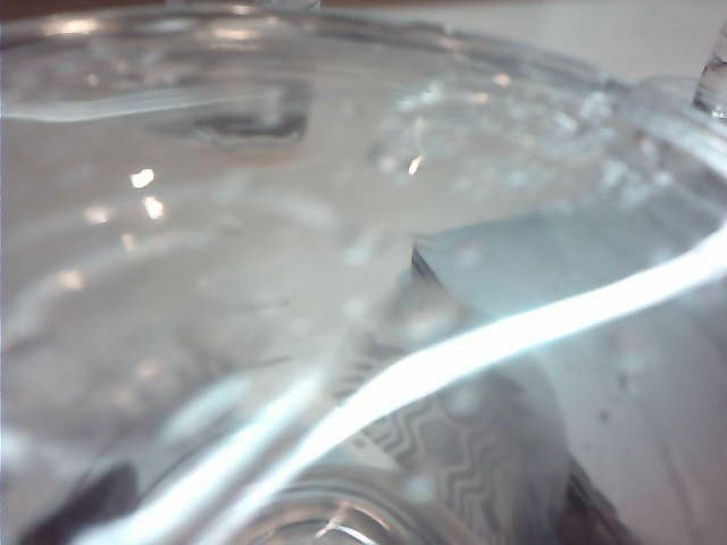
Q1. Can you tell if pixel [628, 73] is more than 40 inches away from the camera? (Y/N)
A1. N

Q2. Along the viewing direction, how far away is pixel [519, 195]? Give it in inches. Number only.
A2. 10.8

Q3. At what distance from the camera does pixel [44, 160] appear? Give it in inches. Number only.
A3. 10.1

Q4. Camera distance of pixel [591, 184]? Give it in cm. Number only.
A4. 27.1

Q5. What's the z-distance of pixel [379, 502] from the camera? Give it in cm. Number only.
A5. 14.7

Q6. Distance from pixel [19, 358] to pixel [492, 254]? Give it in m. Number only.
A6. 0.170

